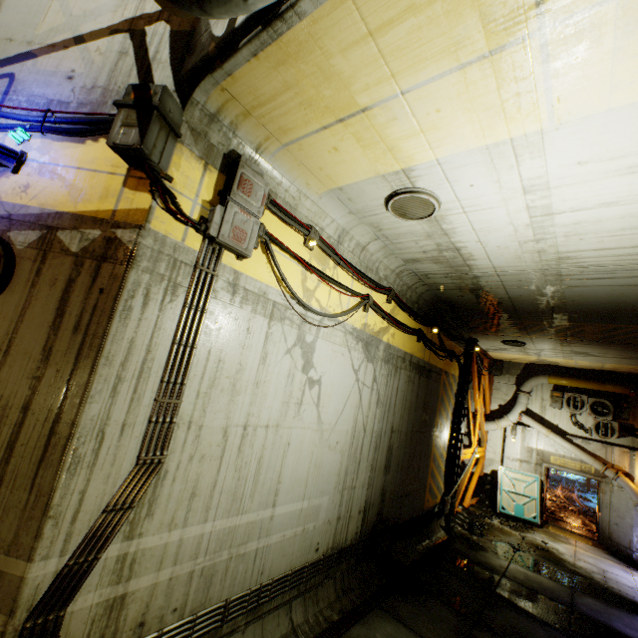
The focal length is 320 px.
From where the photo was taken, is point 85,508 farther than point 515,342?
No

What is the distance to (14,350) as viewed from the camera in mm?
3266

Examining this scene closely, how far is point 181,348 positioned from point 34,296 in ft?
5.11

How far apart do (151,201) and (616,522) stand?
19129mm

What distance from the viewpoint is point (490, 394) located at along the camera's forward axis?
16.7 m

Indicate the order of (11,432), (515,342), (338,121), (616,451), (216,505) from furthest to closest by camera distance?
1. (616,451)
2. (515,342)
3. (216,505)
4. (338,121)
5. (11,432)

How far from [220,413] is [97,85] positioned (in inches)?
172

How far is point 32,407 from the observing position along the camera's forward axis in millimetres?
3133

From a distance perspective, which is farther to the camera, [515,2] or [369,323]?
[369,323]

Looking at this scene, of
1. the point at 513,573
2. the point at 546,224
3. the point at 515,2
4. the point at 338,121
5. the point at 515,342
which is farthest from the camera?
the point at 515,342

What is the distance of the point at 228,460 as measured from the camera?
439 centimetres

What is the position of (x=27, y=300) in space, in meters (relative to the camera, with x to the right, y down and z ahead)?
(-3.08, -0.19, 3.37)

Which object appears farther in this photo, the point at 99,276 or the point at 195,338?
the point at 195,338

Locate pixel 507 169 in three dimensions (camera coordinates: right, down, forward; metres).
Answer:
(2.36, -1.86, 3.98)

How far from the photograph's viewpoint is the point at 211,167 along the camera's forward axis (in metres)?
4.03

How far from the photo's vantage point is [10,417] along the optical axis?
3127mm

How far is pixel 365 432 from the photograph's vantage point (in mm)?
7121

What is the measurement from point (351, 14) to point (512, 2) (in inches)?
48.3

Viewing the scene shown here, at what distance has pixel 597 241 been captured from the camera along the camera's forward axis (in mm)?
5039

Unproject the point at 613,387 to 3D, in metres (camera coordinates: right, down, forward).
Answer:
(12.47, 2.89, 13.51)

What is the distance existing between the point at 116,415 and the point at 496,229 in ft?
19.6

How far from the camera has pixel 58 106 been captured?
3865 mm

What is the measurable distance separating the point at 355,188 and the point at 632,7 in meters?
3.21
